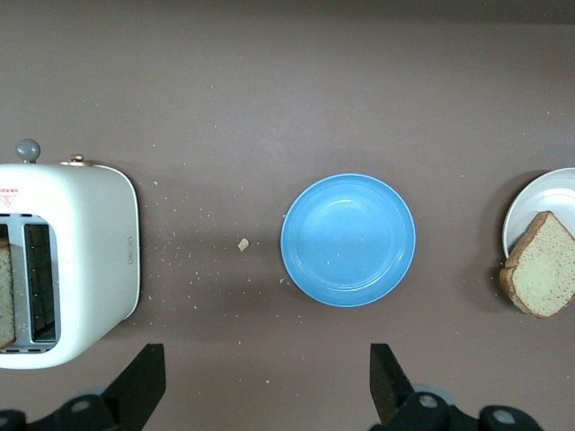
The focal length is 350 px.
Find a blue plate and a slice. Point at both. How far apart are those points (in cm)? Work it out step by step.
Blue plate: pixel (348, 231), depth ≈ 52.4 cm
Slice: pixel (537, 274), depth ≈ 49.9 cm
Gap across the image ≈ 27.8 cm
Depth gap = 52.4 - 49.9 = 2.5 cm
Distance = √(gap across the image² + depth gap²) = √(27.8² + 2.5²) = 27.9 cm
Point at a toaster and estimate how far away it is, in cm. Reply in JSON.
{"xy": [70, 240], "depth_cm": 35.8}
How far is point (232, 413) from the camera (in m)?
0.559
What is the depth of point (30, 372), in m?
0.538
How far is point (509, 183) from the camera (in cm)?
53.2
